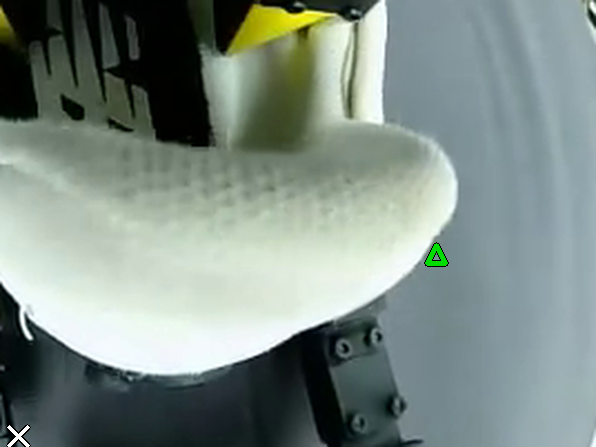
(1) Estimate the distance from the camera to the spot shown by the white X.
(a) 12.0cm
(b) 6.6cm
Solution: a
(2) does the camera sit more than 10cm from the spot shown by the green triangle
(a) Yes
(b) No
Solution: a
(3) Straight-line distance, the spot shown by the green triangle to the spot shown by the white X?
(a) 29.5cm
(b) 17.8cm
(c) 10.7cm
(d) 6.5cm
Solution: b
